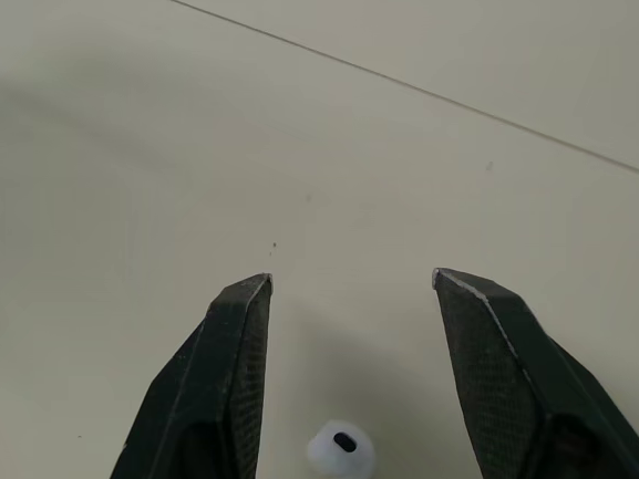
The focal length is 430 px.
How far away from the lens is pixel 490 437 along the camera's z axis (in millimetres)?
71

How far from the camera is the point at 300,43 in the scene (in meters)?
0.21

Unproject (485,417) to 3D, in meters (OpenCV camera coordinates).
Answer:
(0.028, 0.031, 0.073)

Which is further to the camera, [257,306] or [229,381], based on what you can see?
[257,306]

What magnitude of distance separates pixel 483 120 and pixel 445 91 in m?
0.02

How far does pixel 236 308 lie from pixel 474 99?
150 millimetres

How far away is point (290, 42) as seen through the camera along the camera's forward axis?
214mm

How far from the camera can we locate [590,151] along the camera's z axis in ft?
0.53

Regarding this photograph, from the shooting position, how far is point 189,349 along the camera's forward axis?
6.9 cm

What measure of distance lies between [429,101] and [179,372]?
0.16 m

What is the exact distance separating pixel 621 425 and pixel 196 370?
6.2cm

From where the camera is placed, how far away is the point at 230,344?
68mm

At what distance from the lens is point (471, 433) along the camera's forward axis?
3.18 inches

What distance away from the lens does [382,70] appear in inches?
7.68

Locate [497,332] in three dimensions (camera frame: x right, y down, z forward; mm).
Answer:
(29, 15, 69)

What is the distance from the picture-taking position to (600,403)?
6.1 cm

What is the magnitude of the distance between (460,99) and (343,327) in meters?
0.12

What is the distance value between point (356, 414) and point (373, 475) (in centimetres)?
1.4

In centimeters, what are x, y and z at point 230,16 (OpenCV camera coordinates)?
(-4.8, -12.0, 22.9)
